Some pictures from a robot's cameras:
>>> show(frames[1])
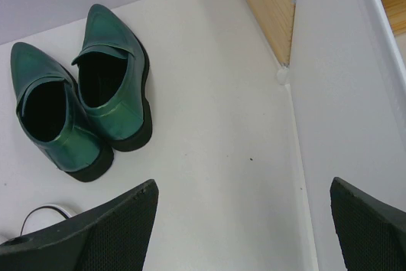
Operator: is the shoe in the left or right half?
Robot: left
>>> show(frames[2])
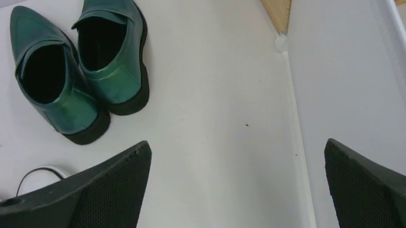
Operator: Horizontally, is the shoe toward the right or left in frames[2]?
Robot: left
